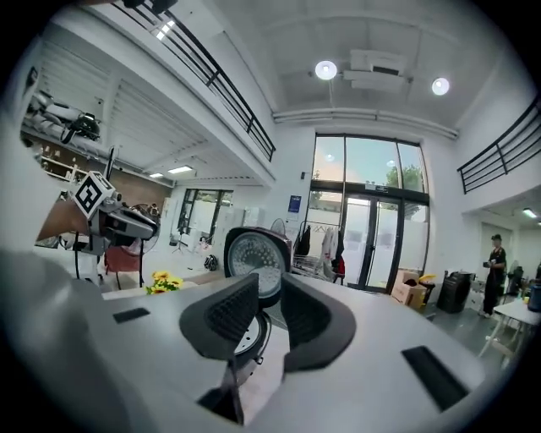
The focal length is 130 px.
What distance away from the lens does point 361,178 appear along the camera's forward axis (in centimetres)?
305.9

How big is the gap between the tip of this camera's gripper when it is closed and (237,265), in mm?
401

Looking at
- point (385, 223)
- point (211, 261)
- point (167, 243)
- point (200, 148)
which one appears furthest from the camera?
point (167, 243)

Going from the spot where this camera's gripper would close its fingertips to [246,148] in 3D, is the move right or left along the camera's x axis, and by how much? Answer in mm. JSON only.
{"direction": "left", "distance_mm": 489}

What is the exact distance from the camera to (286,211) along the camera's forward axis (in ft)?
11.20

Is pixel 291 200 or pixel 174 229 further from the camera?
pixel 174 229

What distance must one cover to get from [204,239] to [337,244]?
4378 millimetres

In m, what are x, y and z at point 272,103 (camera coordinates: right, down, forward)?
(0.043, -3.487, 3.352)

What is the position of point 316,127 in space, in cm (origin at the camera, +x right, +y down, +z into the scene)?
(145.3, -275.0, 353.7)

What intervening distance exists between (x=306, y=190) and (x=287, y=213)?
79.1 centimetres

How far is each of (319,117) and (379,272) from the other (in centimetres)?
461.5

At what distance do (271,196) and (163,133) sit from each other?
10.147 ft

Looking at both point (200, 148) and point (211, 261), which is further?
point (211, 261)

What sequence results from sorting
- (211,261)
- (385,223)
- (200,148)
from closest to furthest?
1. (200,148)
2. (385,223)
3. (211,261)

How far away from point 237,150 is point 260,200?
70.54 inches

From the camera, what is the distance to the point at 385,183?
2.78 meters

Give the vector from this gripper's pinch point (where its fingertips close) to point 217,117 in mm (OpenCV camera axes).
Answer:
(-818, -1516, 1515)

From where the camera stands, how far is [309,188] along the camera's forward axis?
10.990 feet

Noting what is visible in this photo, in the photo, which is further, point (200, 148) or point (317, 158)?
point (317, 158)

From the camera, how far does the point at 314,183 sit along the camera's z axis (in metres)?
3.48

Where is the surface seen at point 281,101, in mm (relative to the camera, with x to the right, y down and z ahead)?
(377, -3934, 3690)

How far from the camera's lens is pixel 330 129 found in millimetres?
3489

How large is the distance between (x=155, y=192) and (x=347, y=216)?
7285mm

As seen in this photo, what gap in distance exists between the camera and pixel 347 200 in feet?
10.19

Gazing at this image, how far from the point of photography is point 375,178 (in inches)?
114.53

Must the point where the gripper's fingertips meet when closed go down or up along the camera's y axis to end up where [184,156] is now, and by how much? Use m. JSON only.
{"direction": "up", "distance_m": 1.395}

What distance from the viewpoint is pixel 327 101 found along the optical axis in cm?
338.6
